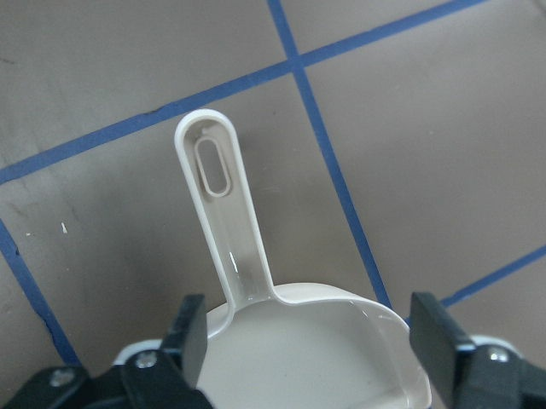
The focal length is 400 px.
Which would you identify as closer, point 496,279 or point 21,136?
point 21,136

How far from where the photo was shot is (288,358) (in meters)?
0.320

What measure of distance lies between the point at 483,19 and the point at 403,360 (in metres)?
0.292

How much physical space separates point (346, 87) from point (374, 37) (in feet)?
0.146

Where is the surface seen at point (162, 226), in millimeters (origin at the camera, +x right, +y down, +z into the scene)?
(-86, 17, 293)

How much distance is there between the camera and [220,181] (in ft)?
0.978

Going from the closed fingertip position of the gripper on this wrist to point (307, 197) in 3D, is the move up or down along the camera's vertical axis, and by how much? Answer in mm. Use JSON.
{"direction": "up", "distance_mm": 44}

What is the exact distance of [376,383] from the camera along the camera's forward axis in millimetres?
339

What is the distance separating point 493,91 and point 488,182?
0.255ft

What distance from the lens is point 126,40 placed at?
275mm

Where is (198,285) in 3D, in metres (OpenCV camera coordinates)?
(-0.061, 0.062, 0.303)

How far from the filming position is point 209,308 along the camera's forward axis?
1.005 feet

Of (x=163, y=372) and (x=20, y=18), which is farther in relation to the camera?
(x=20, y=18)

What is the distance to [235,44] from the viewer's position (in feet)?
0.953

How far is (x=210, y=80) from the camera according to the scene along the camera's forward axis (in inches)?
11.39

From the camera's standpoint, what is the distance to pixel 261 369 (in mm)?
316

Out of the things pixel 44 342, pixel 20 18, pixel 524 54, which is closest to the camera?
pixel 20 18

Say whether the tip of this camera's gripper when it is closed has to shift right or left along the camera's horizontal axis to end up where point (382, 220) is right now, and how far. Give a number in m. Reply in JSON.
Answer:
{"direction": "right", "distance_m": 0.074}

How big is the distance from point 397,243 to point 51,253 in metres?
0.265

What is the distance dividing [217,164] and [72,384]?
0.714 feet

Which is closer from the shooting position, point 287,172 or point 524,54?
point 287,172

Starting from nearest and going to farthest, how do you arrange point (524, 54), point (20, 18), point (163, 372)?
point (163, 372) < point (20, 18) < point (524, 54)

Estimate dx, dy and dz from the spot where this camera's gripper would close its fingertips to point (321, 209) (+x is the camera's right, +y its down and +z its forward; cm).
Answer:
(2.2, -3.4, 15.8)

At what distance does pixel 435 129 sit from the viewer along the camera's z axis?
0.331m

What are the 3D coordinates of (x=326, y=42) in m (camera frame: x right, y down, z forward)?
(0.036, -0.123, 0.304)

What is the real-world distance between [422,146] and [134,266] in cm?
24.6

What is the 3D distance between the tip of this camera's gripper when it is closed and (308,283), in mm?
163
